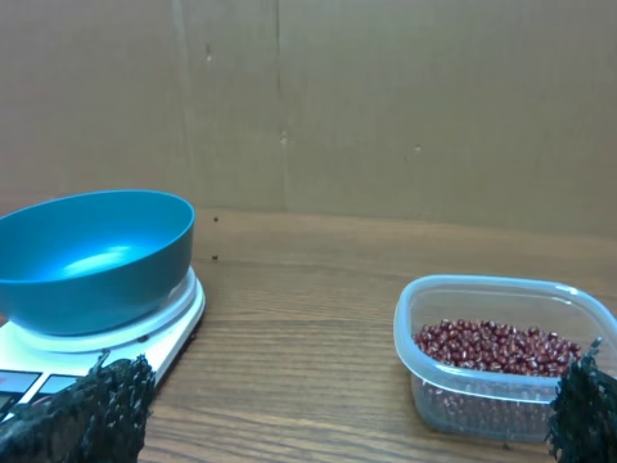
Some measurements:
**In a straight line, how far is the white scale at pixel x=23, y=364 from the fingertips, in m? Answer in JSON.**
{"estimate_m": 0.338}

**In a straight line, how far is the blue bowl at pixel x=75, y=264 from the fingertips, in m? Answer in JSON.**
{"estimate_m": 0.405}

